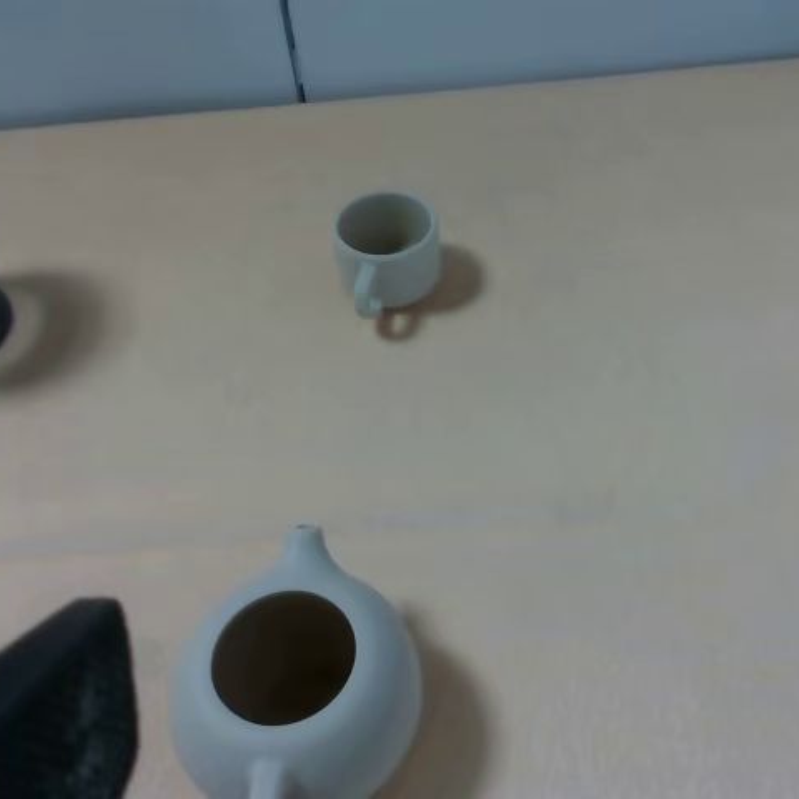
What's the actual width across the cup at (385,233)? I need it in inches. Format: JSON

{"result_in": 2.1}

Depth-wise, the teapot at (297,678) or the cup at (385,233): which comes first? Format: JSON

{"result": "teapot"}

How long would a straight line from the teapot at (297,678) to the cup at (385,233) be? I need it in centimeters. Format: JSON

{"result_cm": 25.8}

